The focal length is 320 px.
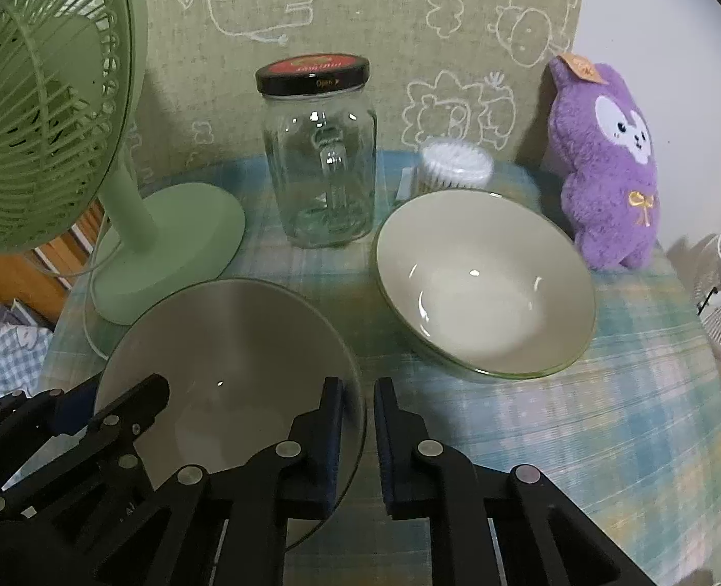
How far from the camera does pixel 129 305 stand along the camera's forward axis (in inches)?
8.14

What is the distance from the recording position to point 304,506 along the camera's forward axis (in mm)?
63

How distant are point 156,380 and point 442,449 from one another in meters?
0.13

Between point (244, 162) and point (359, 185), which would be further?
point (244, 162)

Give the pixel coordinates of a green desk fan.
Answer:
(169,244)

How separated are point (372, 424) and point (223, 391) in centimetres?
8.8

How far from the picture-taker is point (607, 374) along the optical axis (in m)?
0.18

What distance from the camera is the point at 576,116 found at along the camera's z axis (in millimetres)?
202

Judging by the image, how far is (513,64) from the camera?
9.08 inches

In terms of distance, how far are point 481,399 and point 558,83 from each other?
0.981 ft

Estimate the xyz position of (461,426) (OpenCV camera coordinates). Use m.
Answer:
(0.060, 0.078, 0.168)

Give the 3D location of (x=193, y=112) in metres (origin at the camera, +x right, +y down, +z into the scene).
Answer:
(-0.179, -0.197, 0.266)

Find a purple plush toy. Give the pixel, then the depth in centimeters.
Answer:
(610, 172), 19.8 centimeters

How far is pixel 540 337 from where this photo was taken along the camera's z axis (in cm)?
16.6

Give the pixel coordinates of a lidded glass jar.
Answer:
(325,172)

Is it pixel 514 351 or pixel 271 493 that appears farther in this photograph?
pixel 514 351

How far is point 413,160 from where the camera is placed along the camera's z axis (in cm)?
32.0

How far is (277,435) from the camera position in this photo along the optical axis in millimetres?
150

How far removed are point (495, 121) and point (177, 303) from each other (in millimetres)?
343

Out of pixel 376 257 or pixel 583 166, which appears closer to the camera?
pixel 376 257
